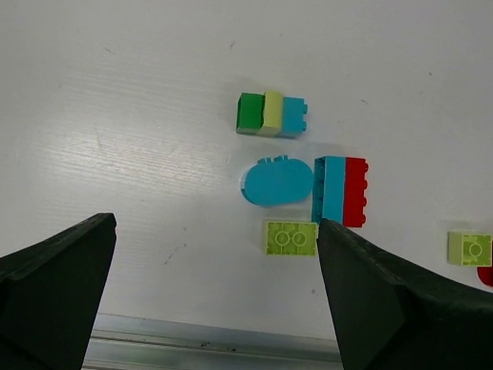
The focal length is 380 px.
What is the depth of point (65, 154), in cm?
34.7
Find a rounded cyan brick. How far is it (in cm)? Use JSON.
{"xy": [275, 181], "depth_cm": 33.3}
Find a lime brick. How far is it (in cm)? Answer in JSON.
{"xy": [291, 237], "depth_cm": 34.5}
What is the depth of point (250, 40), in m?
0.37
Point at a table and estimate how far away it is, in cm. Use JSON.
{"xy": [68, 93], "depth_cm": 34.9}
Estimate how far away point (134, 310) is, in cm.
35.0
